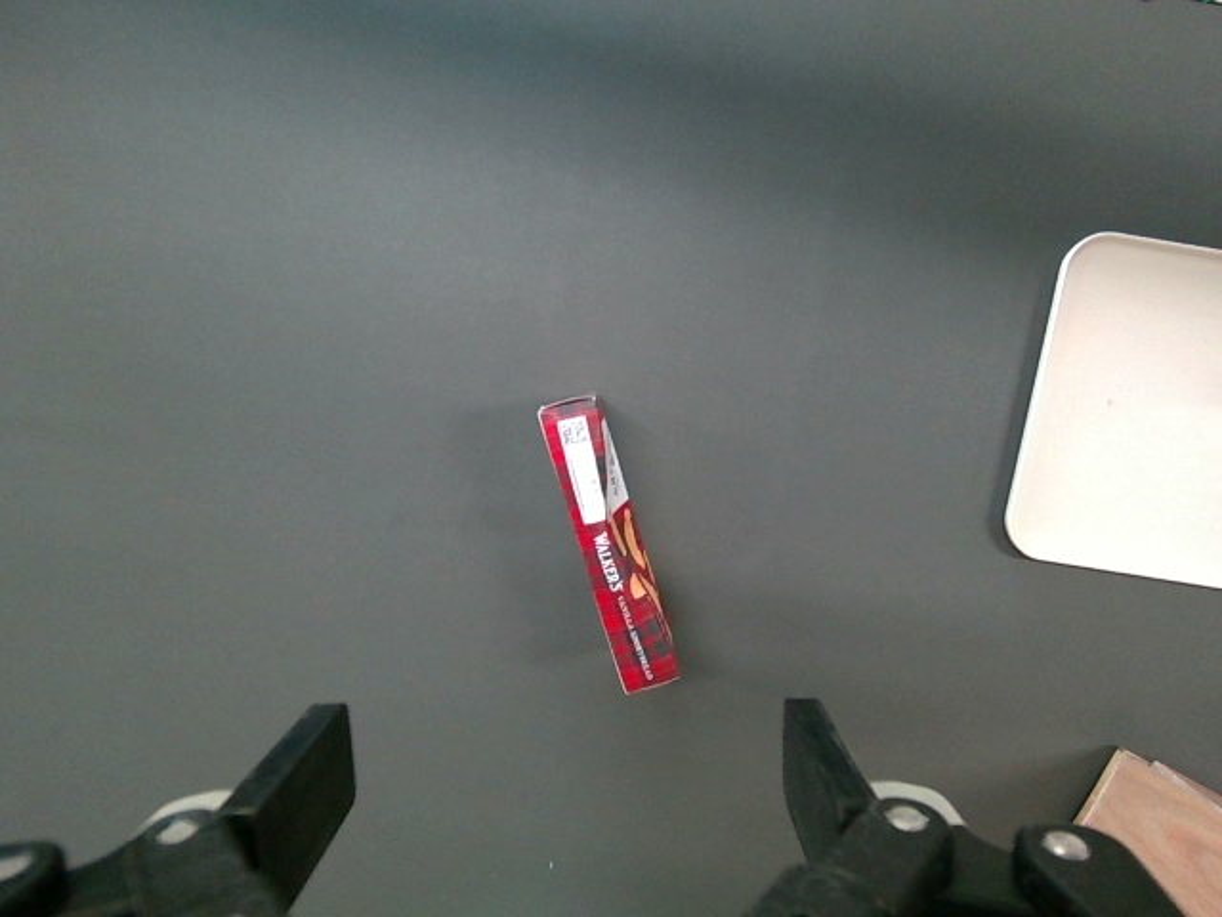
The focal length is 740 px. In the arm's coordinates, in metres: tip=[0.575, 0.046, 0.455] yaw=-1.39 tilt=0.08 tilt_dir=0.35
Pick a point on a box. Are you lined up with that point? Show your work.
Box: pixel (611, 545)
Spot straight below the gripper: (602, 497)
Error right in the image ≈ 0.006 m
Error up in the image ≈ -0.034 m
Image right, in the arm's axes = (cos(yaw), sin(yaw)) = (cos(-1.39), sin(-1.39)) = (0.180, -0.984)
Image up, in the arm's axes = (-sin(yaw), cos(yaw)) = (0.984, 0.180)
Move = error right · image right + error up · image up = 0.006 · (0.180, -0.984) + (-0.034) · (0.984, 0.180) = (-0.032, -0.012) m
New position = tip + move = (0.575, 0.046) + (-0.032, -0.012) = (0.543, 0.034) m
Length of the move = √((-0.032)² + (-0.012)²) = 0.034 m
Lined up (within 0.02 m)? 0.034 ≥ 0.02, so no
